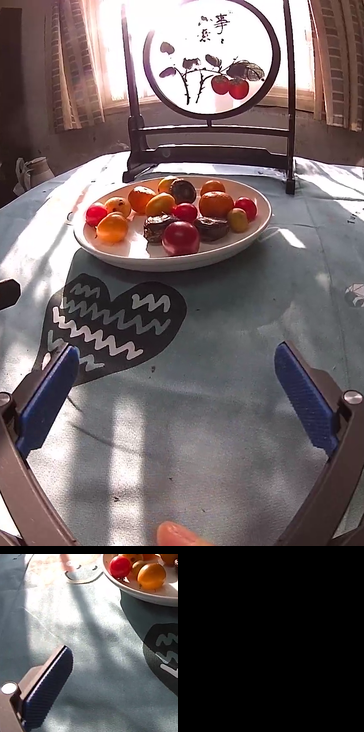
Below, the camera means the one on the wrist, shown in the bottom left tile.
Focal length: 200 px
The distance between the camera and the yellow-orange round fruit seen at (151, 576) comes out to 229 millimeters.
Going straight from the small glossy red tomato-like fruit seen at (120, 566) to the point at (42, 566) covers 179 millimeters.
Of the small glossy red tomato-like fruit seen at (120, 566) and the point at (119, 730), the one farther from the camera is the small glossy red tomato-like fruit seen at (120, 566).
